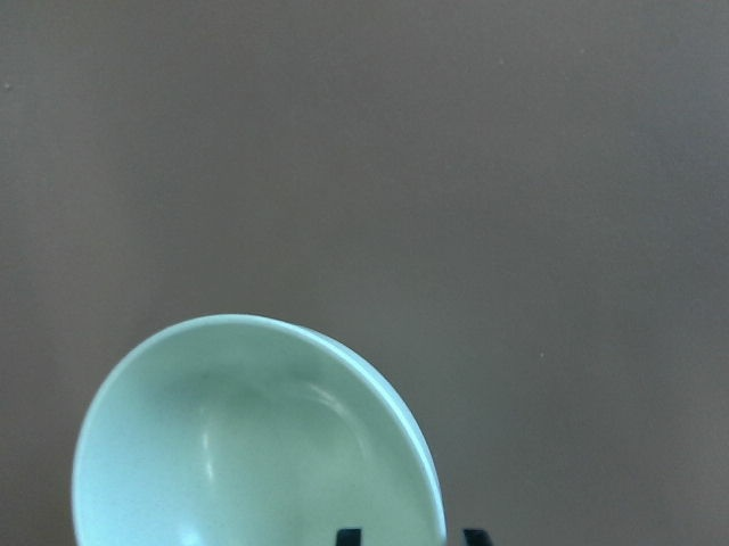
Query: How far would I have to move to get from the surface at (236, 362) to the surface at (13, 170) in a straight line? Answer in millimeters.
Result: Approximately 173 mm.
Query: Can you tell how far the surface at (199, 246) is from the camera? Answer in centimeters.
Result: Approximately 23.9 cm.
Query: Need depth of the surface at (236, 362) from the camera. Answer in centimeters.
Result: Approximately 20.0 cm.
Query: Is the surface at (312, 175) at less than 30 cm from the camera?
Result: Yes.
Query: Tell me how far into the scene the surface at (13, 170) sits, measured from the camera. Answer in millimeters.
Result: Approximately 270 mm.
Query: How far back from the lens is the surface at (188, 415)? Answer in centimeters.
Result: Approximately 20.5 cm.
